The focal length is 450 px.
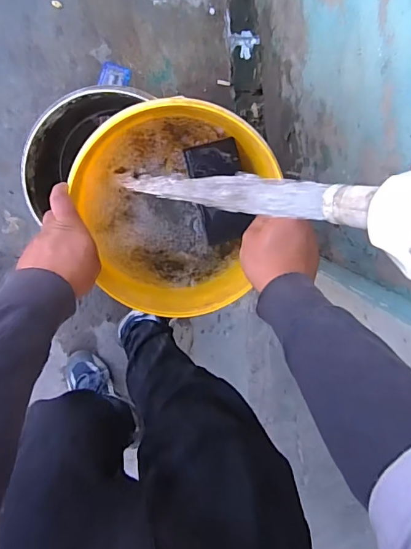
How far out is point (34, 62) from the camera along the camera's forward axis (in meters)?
0.97

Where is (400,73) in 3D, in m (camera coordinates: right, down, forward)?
(0.247, -0.260, 0.552)

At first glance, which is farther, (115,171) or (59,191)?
(115,171)

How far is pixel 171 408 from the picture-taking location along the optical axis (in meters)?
0.79

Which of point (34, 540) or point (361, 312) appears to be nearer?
point (34, 540)

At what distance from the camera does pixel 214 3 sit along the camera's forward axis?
994mm

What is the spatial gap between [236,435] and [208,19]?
35.30 inches

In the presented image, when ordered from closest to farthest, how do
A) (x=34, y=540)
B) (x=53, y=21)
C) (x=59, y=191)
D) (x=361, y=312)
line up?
(x=59, y=191) < (x=34, y=540) < (x=361, y=312) < (x=53, y=21)

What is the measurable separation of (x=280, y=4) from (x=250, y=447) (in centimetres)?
82.1

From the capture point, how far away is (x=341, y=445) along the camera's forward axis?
38.9 centimetres

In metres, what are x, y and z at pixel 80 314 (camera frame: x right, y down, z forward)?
(-0.334, 0.093, 1.183)

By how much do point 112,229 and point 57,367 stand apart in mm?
729

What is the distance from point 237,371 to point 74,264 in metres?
0.85

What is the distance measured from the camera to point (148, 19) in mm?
977

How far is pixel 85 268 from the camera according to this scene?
46.5cm

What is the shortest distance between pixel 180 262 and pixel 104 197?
0.14 meters

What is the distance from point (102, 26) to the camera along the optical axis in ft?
3.20

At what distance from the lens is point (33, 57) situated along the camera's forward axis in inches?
38.13

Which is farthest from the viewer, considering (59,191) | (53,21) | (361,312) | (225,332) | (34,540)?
(225,332)

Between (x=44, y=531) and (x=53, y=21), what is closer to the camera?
(x=44, y=531)

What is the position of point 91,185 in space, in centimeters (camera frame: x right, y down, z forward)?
(-14.7, -11.7, 54.8)

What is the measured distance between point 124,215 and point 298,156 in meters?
0.47

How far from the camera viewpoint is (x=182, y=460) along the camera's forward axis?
677 mm
